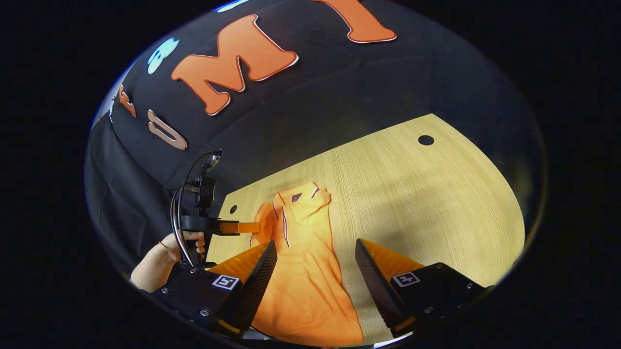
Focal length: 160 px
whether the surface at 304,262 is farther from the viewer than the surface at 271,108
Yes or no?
no

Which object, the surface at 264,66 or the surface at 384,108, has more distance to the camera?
The more distant is the surface at 384,108.

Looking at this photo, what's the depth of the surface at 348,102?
422 mm, roughly.

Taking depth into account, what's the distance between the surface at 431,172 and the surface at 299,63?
It comes to 473 mm.

